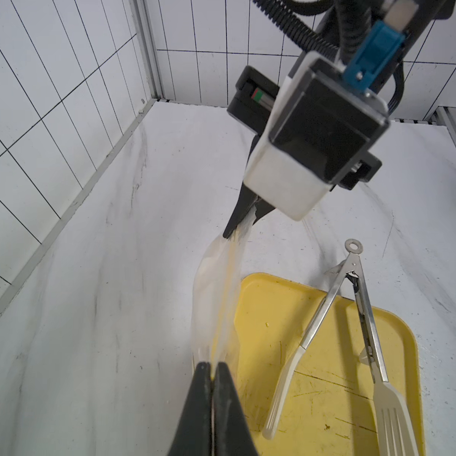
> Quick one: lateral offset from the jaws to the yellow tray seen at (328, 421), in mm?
From here, 129 millimeters to the right.
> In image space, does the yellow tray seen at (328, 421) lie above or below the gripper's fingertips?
In the photo, the yellow tray seen at (328, 421) is below the gripper's fingertips.
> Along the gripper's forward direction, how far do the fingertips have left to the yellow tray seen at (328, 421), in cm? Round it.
Estimated 9 centimeters.
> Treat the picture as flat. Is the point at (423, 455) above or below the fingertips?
The point at (423, 455) appears below the fingertips in the picture.
